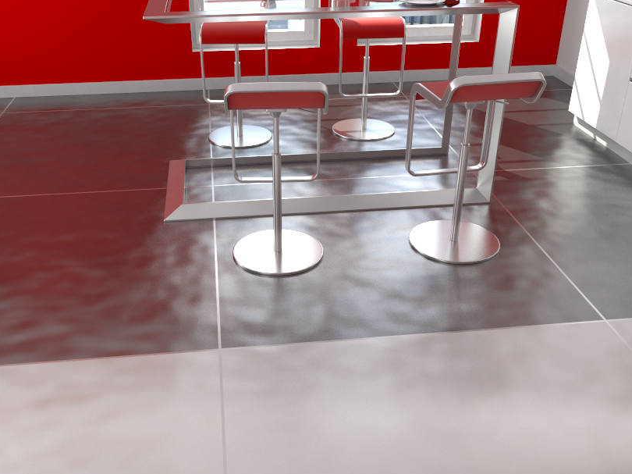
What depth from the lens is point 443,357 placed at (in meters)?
2.53

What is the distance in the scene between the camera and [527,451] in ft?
7.00

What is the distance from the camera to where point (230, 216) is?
11.4ft

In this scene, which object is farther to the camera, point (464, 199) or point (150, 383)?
point (464, 199)

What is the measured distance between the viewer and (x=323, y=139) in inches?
177

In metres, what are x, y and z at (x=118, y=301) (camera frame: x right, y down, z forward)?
(-0.81, 0.26, 2.82)

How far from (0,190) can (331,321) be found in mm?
2173

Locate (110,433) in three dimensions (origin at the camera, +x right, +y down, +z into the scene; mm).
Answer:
(-650, 619, 2161)

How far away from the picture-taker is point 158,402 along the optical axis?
229 centimetres

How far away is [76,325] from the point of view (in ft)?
8.73

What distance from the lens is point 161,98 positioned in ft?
17.3

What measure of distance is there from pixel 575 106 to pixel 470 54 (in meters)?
1.29

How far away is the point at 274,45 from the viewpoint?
552 cm

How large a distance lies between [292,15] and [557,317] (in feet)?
5.58

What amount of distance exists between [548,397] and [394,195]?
5.08 feet

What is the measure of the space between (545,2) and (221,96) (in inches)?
106

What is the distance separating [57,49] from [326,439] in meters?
4.16

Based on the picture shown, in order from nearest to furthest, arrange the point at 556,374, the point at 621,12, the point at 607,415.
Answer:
1. the point at 607,415
2. the point at 556,374
3. the point at 621,12

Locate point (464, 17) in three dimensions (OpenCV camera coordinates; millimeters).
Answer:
(1200, -1774, 5655)

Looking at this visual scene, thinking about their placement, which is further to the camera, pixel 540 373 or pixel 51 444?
pixel 540 373

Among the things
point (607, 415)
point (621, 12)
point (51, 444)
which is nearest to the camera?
point (51, 444)

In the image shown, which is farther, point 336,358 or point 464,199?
point 464,199

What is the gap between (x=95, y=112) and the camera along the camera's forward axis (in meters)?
4.96
